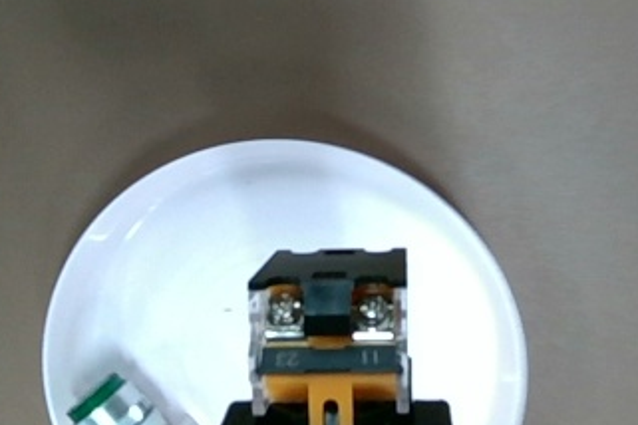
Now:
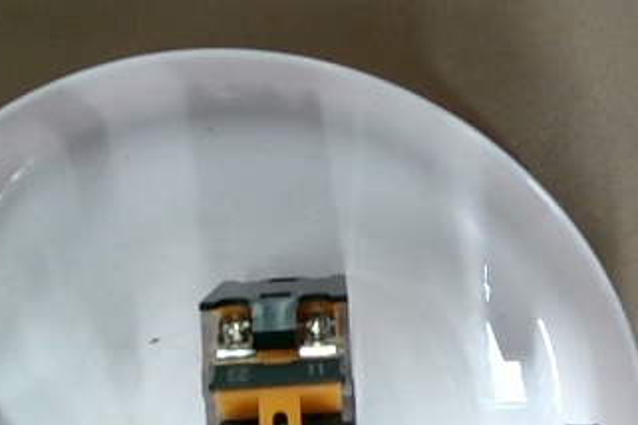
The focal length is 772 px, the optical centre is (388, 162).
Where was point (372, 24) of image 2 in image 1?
[346, 114]
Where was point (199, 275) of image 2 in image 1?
[253, 270]
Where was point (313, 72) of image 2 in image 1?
[312, 149]
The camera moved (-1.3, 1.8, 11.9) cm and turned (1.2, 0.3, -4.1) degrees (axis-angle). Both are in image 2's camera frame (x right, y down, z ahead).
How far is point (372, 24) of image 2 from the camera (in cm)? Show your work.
Match in image 1: (346, 114)
Lens distortion: small
Corrected for the turn = (346, 114) rotated by (-1.2, -0.3, 4.1) degrees = (345, 127)
Parallax in y = 127 - 24 = 103 px
Pixels from centre = 127 - 162 = -35 px
Depth = (focal length * move down - pixels from centre * move ahead) / parallax = (772 * 1.8 - (-35) * 11.9) / 103 = (1389.6 - (-416.5)) / 103 = 1806.1 / 103 = 17.5 cm
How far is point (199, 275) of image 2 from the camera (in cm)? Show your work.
Match in image 1: (253, 270)
Lens distortion: small
Corrected for the turn = (253, 270) rotated by (-1.2, -0.3, 4.1) degrees = (240, 277)
Parallax in x = 240 - 199 = 41 px
Pixels from centre = 240 - 388 = -148 px
Depth = (focal length * move right - pixels from centre * move ahead) / parallax = (772 * (-1.3) - (-148) * 11.9) / 41 = (-1003.6 - (-1761.2)) / 41 = 757.6 / 41 = 18.5 cm
